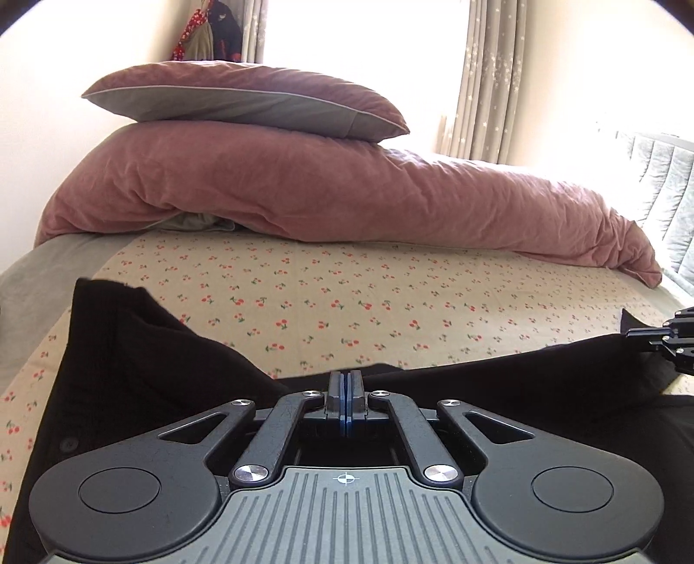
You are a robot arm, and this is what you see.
<question>Where in the image can you see the rolled dusty-pink duvet?</question>
<answer>x=347, y=191</answer>
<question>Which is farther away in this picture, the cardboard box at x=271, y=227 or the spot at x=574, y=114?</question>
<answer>No cardboard box in view.</answer>
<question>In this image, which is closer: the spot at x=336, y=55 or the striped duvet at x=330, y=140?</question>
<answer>Striped duvet not found.</answer>
